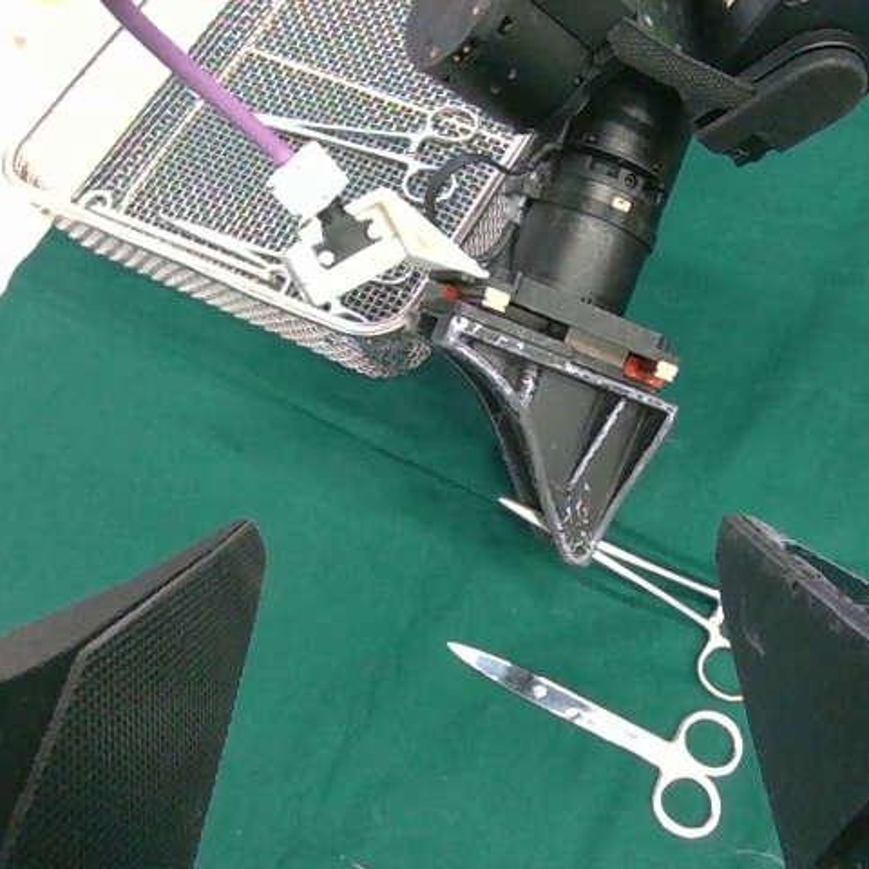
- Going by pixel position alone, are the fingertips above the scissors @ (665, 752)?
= yes
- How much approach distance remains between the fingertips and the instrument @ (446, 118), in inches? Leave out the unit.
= 14.6
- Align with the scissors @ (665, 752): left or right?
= right
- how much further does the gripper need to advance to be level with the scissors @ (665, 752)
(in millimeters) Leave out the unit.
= 33
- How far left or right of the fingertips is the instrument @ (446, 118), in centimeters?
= 2.7 left
